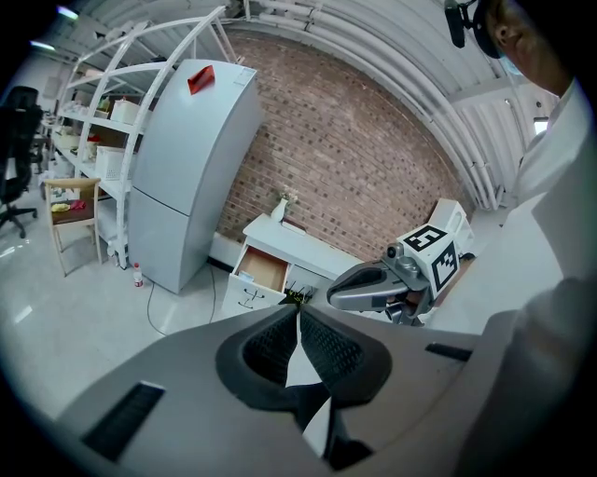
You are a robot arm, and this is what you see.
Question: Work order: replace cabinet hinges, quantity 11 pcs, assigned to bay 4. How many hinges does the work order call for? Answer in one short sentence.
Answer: The work order calls for 11 pcs.

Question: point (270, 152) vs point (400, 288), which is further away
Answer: point (270, 152)

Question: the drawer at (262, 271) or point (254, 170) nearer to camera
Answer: the drawer at (262, 271)

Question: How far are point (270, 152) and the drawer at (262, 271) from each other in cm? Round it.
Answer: 114 cm

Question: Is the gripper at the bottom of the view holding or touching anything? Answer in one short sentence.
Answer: It doesn't appear to be holding anything.

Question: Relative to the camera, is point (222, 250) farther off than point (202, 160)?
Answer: yes

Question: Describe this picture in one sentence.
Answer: A fisheye view from a gripper shows a room with a brick wall, a tall fridge, white shelving, a wooden chair and a low white cabinet, with a second gripper and part of a person on the right.

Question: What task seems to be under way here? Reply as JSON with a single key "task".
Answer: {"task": "using hand-held grippers near a white cabinet with an open drawer, possibly to put something in, take something out or close it"}

